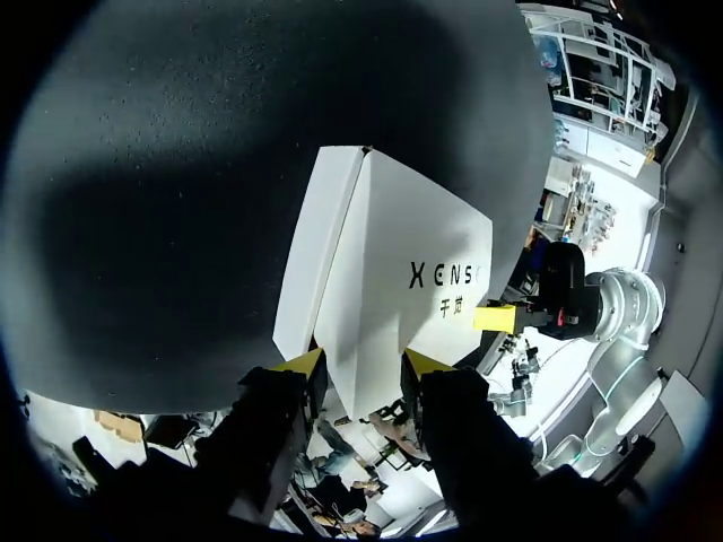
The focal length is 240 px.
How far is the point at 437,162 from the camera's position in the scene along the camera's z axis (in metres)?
0.197

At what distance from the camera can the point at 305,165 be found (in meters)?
0.128

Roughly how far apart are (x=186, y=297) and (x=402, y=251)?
5.04 inches

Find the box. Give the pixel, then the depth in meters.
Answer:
[395, 260], 0.118 meters

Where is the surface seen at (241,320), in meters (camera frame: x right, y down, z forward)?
(-0.083, 0.037, 0.143)

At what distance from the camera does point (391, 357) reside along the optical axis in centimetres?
12.1

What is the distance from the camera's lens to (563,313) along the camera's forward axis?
170 millimetres

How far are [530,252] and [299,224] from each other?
4.115m

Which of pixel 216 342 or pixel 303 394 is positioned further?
pixel 216 342

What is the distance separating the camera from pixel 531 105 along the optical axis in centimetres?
29.3

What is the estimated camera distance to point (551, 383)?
3.167m

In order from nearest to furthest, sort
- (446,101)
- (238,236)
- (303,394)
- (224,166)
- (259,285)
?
(303,394)
(224,166)
(238,236)
(259,285)
(446,101)

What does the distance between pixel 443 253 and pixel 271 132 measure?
128 mm

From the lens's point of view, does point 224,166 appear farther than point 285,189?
No

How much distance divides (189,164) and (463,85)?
24.2 cm

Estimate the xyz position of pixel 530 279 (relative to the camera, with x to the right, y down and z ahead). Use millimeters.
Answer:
(2467, 211, 2913)

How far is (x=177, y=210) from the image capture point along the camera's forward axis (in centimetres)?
9.2

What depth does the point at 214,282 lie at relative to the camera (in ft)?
0.399
